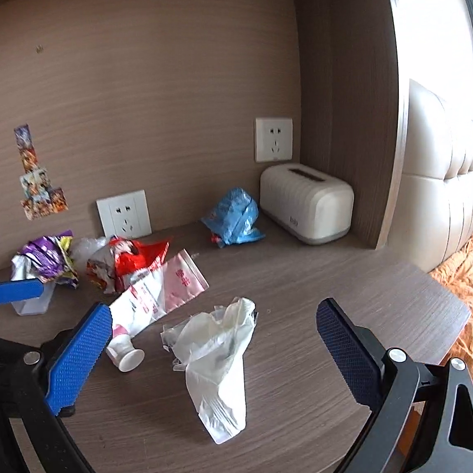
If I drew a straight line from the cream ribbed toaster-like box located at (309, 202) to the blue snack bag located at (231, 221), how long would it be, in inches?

4.8 inches.

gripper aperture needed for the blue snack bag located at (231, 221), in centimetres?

7.8 centimetres.

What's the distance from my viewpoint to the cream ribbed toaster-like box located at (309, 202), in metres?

0.360 metres.

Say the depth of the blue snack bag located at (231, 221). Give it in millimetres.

374 millimetres.

